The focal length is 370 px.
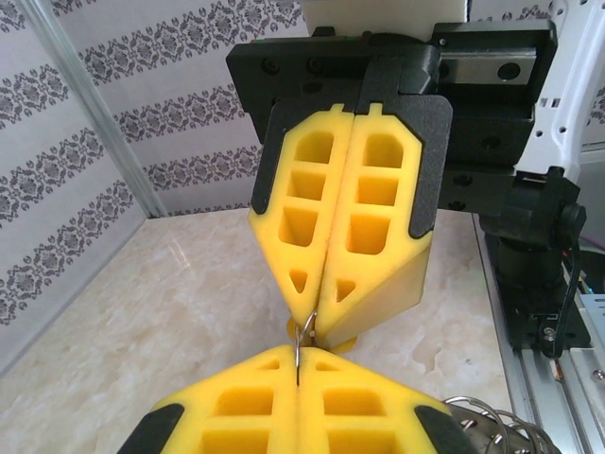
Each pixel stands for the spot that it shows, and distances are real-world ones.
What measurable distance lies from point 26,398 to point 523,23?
0.684 m

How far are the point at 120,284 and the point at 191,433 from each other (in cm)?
72.0

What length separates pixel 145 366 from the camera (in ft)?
1.666

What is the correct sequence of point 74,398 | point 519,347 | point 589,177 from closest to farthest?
1. point 519,347
2. point 74,398
3. point 589,177

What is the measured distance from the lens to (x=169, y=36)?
2.283 ft

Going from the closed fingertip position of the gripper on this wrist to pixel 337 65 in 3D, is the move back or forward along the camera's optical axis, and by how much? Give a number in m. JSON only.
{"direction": "forward", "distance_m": 0.026}

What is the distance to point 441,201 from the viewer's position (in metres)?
0.153

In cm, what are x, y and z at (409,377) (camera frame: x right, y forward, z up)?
(11.9, 38.6, -15.4)

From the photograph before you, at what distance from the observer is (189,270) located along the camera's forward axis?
26.30 inches

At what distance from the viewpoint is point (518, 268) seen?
401mm

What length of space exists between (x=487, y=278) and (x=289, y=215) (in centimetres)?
43.1

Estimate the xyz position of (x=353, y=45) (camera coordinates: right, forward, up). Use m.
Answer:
(0.018, 0.119, 0.059)

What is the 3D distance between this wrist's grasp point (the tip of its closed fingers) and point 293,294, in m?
0.018

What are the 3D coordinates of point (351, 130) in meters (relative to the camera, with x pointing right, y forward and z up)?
(0.016, 0.108, 0.029)

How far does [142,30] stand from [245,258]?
48.0cm

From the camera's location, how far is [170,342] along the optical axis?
0.532 metres

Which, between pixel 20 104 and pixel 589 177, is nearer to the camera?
pixel 589 177

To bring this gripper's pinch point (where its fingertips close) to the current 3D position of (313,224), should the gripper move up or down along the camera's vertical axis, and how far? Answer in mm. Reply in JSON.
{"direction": "up", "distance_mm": 36}

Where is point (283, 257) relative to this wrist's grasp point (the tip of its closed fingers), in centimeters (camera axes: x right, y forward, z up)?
(-0.4, 0.9, 2.7)

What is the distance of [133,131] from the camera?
2.793ft

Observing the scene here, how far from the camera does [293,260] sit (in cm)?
10.1

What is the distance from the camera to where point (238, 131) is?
78.1cm

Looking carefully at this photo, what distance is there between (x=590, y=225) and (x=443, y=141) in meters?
0.515

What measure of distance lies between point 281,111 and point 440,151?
0.049m

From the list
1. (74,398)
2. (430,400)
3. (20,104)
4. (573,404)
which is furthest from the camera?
(20,104)

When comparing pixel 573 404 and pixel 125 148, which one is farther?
pixel 125 148

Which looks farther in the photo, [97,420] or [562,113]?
[97,420]
